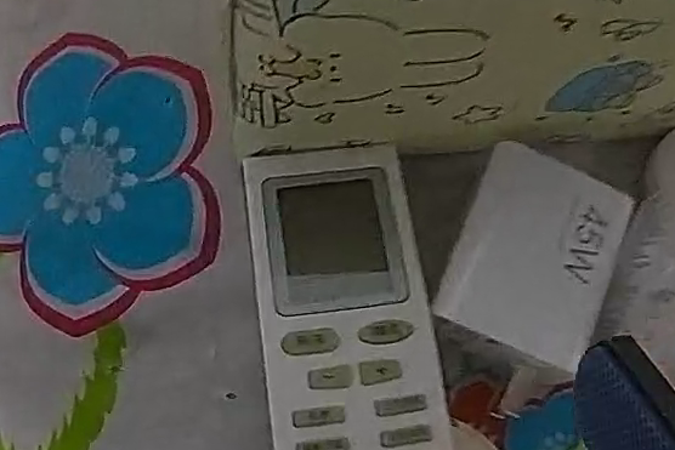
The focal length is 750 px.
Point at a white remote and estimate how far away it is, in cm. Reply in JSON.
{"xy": [359, 420], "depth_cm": 16.9}
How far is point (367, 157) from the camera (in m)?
0.208
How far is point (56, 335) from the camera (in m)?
0.203
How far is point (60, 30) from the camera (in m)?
0.244
